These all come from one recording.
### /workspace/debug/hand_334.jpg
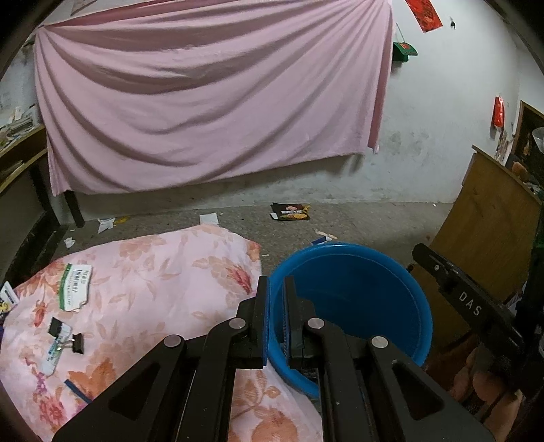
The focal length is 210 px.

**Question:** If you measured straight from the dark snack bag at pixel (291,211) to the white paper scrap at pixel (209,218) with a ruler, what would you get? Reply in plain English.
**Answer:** Around 47.4 centimetres, point to point.

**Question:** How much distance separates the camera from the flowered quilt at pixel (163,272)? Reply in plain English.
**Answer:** Close to 23.2 centimetres.

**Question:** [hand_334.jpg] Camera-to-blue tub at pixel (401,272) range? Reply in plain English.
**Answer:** I'd estimate 31.9 centimetres.

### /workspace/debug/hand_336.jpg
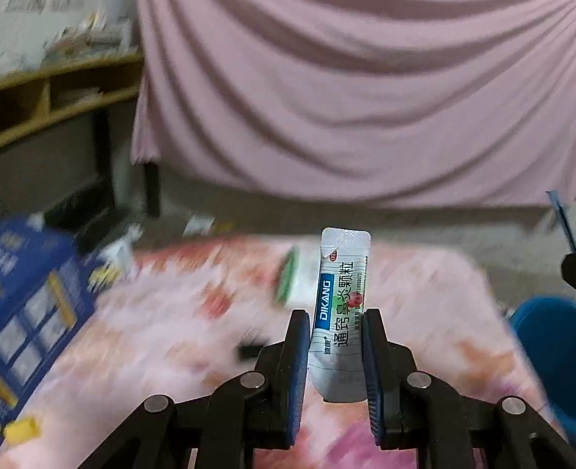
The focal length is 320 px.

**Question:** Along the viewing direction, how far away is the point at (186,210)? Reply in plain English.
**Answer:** 137.4 centimetres from the camera.

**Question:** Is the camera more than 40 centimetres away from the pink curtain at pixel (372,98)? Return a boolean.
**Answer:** true

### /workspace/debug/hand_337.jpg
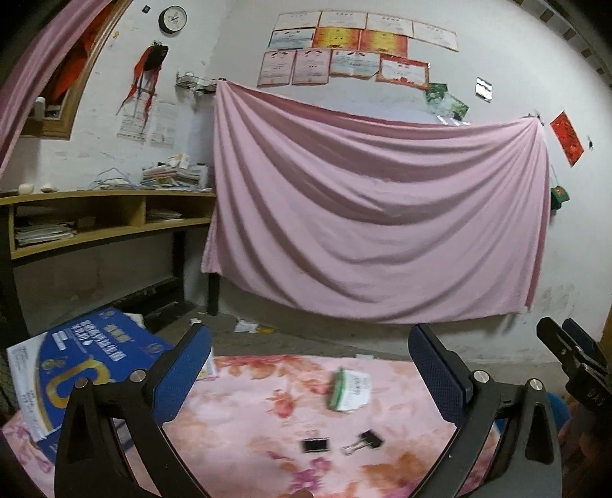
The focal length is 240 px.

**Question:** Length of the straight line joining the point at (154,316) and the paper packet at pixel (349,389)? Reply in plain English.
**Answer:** I get 128.7 centimetres.

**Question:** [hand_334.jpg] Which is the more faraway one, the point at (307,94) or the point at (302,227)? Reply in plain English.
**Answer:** The point at (302,227) is deeper.

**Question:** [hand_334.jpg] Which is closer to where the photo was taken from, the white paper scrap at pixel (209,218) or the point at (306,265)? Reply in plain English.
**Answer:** The point at (306,265) is nearer.

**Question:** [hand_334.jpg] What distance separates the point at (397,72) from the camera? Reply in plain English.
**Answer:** It's roughly 80.4 centimetres from the lens.

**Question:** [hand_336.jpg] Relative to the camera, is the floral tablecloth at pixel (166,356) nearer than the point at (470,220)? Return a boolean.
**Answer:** true

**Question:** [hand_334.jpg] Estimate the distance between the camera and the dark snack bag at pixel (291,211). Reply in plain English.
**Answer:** Somewhere near 122.7 centimetres.

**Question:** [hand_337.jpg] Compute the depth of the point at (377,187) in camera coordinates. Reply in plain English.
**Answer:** About 99.7 centimetres from the camera.

